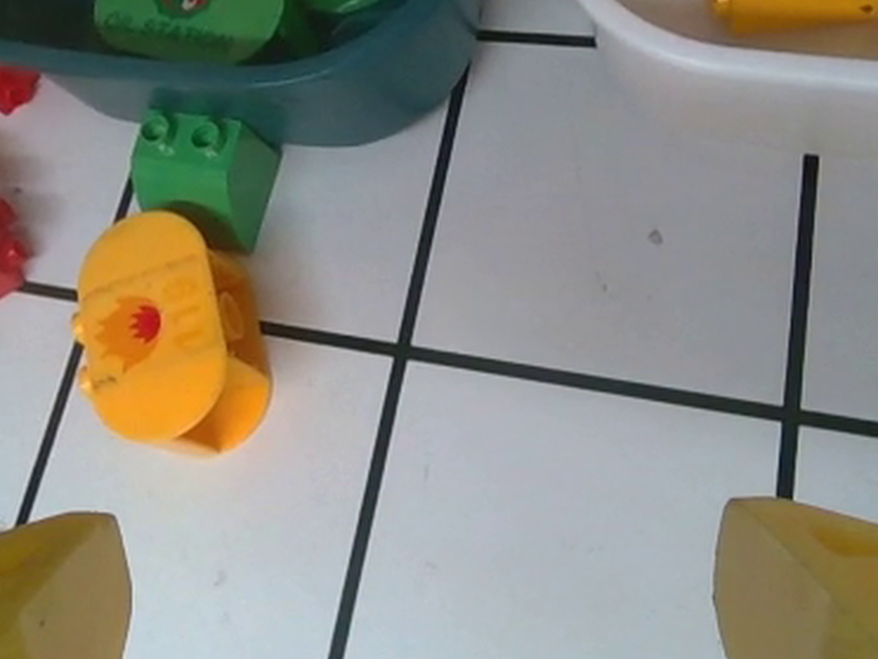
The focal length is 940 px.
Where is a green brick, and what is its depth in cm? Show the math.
Pixel: (204, 168)
Opposite edges: (132, 154), (270, 197)
Size in the image = √((270 - 132)² + (197 - 154)²) = 145 px
Physical size ≈ 4.1 cm
Distance = focal length × physical size / size in the image = 940 × 4.1 / 145 = 26.6 cm
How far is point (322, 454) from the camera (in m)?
0.251
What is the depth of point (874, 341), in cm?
22.7
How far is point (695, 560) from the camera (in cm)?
22.0
